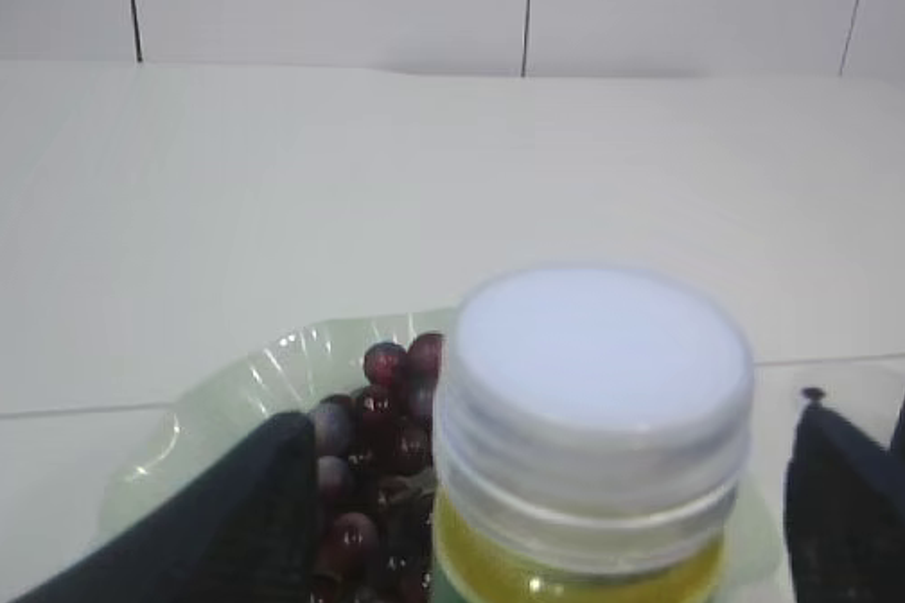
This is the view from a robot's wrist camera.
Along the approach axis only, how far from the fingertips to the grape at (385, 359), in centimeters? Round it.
~20 cm
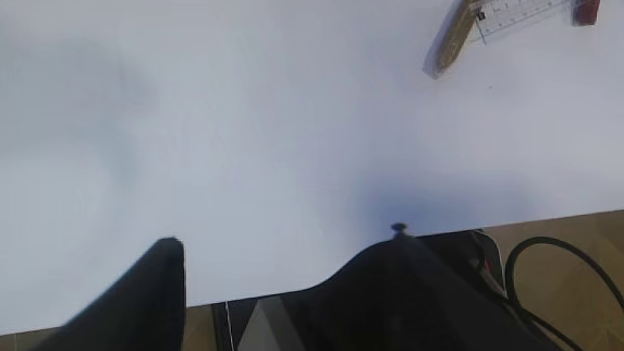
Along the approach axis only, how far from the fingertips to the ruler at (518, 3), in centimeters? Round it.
~29 cm
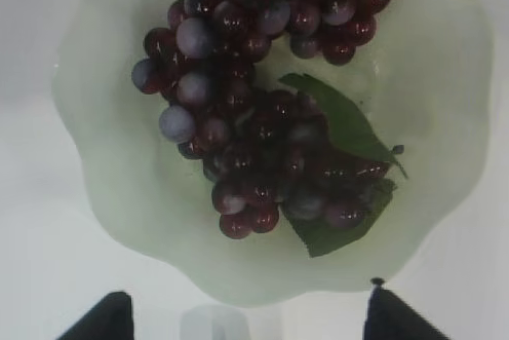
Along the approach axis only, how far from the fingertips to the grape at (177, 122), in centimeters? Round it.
~14 cm
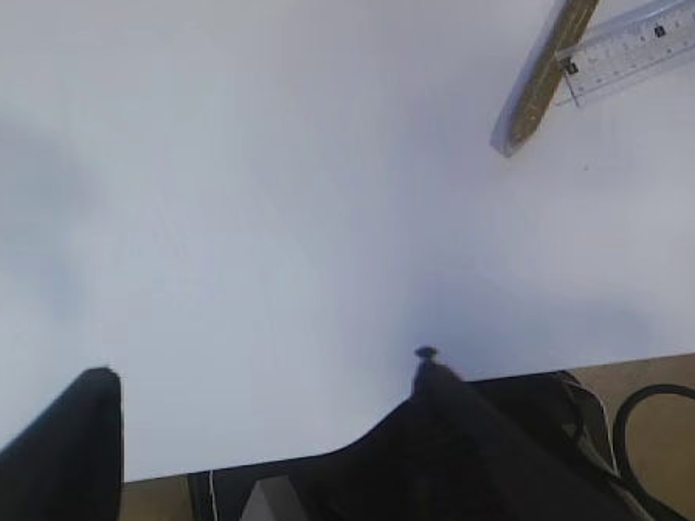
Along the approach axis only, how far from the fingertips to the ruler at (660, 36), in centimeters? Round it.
~30 cm
